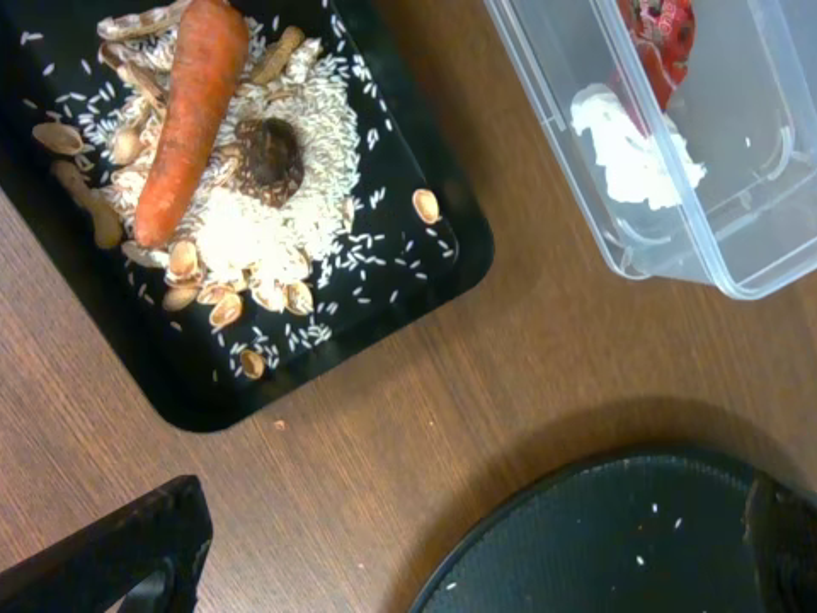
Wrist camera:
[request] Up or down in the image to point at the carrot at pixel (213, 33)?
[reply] Up
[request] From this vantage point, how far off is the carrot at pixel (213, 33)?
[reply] ~25.8 cm
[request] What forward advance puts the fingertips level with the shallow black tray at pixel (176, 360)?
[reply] ~17.8 cm
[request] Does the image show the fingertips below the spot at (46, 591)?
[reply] No
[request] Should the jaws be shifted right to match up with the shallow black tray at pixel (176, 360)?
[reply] No
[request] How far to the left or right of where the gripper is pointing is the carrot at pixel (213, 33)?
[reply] 12.6 cm to the left
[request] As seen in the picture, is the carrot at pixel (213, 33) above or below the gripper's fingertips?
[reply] Above
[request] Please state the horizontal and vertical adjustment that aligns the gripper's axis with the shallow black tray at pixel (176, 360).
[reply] 16.2 cm to the left, 8.1 cm down
